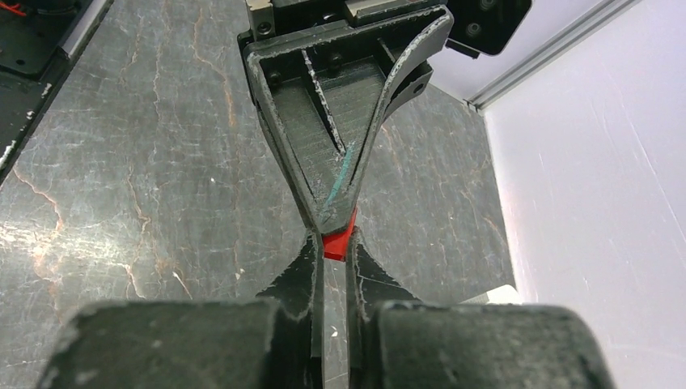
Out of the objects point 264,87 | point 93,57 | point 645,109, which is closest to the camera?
point 264,87

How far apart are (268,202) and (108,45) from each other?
0.810 ft

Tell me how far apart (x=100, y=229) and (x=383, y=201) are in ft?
1.145

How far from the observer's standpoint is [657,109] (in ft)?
1.771

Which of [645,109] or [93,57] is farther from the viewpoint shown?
[645,109]

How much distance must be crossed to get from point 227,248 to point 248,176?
0.303 feet

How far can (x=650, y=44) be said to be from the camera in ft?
1.888

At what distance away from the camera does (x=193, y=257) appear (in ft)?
1.139

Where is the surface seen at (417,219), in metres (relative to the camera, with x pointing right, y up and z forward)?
(0.119, -0.037, 0.548)

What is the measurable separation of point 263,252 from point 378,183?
0.217 meters

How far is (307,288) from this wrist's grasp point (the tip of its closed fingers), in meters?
0.065

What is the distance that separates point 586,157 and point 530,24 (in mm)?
288

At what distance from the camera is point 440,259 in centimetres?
54.0

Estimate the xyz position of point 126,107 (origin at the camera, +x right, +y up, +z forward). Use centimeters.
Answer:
(-22.9, 9.4, 36.9)

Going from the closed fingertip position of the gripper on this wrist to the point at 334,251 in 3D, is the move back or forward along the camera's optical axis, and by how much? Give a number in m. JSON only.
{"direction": "back", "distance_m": 0.030}

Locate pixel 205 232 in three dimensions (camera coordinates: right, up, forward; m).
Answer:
(-0.142, -0.038, 0.363)

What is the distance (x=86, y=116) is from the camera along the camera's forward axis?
13.56 inches

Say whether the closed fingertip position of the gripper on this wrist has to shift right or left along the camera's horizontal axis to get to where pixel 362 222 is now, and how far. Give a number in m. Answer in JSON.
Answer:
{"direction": "right", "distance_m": 0.031}

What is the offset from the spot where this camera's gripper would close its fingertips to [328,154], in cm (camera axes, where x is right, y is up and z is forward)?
(-0.4, 3.4, 0.1)

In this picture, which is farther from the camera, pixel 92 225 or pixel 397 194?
pixel 397 194

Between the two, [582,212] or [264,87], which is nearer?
[264,87]

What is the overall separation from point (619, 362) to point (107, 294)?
63.9 cm

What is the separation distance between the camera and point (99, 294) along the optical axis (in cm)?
29.5

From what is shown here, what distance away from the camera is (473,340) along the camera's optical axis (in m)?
0.032

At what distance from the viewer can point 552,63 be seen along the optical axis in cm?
72.2

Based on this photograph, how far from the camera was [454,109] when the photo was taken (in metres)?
0.749

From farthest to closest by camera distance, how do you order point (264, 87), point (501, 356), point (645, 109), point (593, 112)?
point (593, 112)
point (645, 109)
point (264, 87)
point (501, 356)
